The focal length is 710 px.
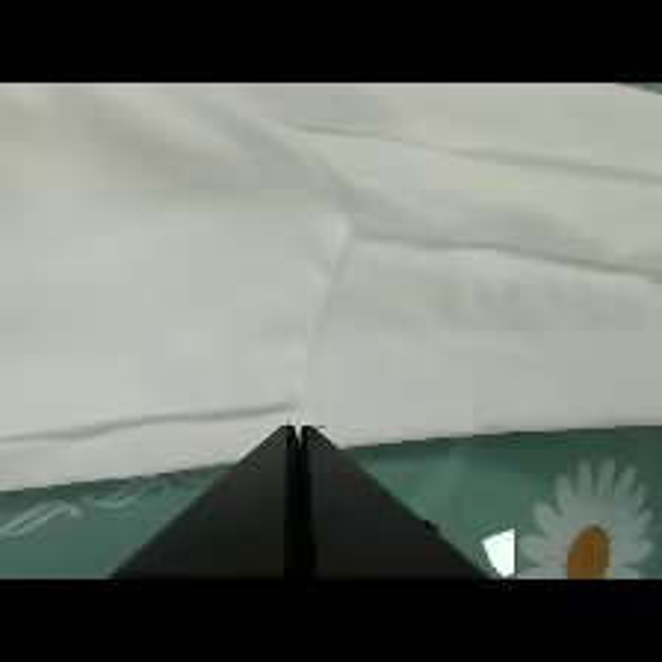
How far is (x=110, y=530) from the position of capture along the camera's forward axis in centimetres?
26.9

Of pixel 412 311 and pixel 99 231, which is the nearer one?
pixel 99 231

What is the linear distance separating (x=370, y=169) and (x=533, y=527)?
21.4cm

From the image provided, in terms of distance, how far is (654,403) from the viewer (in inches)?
16.96

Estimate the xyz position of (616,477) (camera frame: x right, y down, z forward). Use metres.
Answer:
(0.182, 0.080, 0.419)

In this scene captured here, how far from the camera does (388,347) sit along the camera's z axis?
0.328 m

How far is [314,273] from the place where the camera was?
30.4cm

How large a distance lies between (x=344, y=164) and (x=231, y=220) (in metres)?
0.059

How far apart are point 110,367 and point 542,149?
0.801 ft

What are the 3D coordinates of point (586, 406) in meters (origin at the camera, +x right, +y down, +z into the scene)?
(0.157, 0.036, 0.401)

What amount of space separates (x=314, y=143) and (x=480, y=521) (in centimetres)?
20.8

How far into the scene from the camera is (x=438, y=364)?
1.130 ft

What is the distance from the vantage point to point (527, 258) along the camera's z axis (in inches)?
14.46

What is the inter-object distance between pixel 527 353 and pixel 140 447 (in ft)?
0.687

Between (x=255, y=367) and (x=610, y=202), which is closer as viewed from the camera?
(x=255, y=367)

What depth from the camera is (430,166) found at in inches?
12.99

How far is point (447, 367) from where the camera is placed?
0.347 m

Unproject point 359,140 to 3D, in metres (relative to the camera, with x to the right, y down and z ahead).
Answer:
(0.022, -0.088, 0.309)

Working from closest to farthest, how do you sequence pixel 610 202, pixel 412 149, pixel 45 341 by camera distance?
pixel 45 341 < pixel 412 149 < pixel 610 202

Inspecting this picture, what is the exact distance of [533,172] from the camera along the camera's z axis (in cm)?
36.3

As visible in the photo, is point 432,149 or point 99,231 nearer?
point 99,231

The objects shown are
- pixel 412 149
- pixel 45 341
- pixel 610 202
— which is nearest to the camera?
pixel 45 341

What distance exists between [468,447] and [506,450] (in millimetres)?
27
